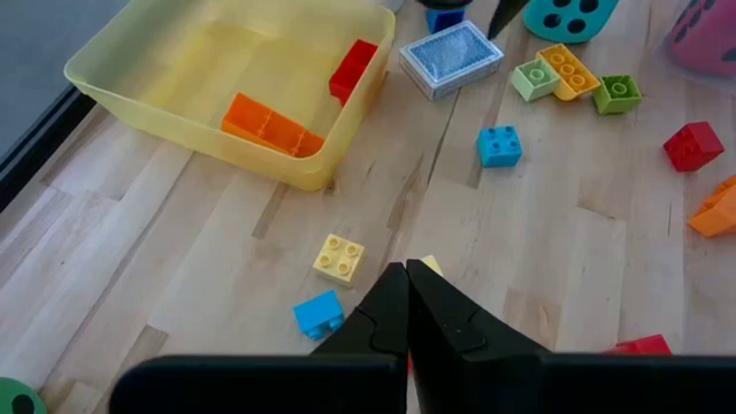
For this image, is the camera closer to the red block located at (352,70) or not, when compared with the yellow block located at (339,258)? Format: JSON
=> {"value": false}
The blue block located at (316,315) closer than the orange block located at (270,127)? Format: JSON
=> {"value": true}
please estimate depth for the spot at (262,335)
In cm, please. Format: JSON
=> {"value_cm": 29.0}
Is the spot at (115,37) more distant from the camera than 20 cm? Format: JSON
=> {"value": true}
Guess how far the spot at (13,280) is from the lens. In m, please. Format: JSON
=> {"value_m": 0.312}
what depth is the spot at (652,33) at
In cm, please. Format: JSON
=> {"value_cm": 42.3}
